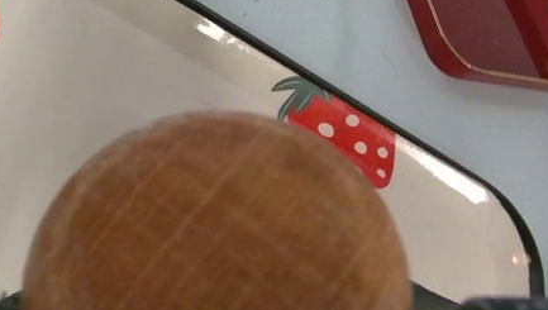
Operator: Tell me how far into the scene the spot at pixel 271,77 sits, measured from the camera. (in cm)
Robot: Relative to the camera, the spot at pixel 271,77 sits at a depth of 28.8 cm.
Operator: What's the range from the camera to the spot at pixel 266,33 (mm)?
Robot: The spot at pixel 266,33 sits 306 mm from the camera.
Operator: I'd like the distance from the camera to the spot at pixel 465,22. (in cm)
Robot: The range from the camera to the spot at pixel 465,22 is 41.9 cm.
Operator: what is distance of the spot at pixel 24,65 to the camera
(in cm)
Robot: The estimated depth of the spot at pixel 24,65 from the camera is 21.9 cm.
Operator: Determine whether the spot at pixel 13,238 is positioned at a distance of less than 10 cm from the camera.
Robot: No
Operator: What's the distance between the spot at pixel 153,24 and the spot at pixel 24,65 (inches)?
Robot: Taking depth into account, the spot at pixel 153,24 and the spot at pixel 24,65 are 2.7 in apart.
